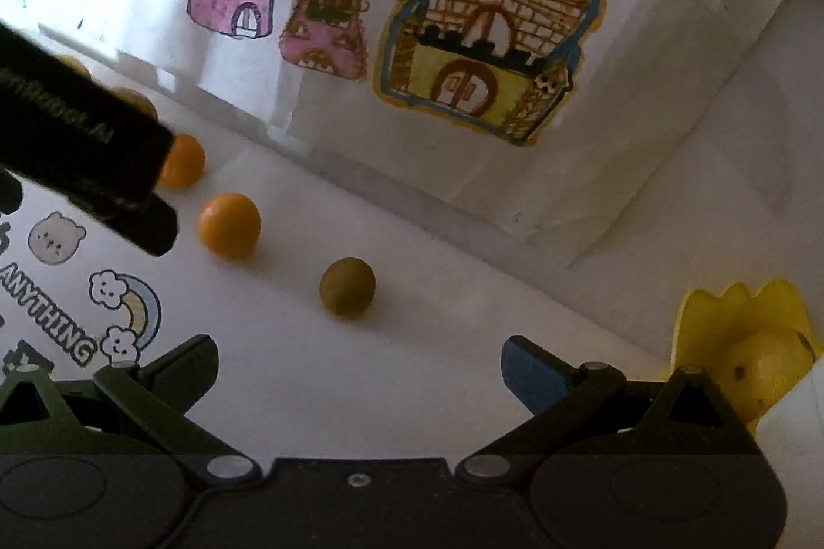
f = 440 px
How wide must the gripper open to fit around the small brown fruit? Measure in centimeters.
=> To grasp the small brown fruit, the gripper must open about 3 centimeters.
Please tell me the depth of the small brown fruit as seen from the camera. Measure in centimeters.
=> Measured from the camera, the small brown fruit is 21 centimeters away.
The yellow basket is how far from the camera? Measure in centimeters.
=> In this image, the depth of the yellow basket is roughly 13 centimeters.
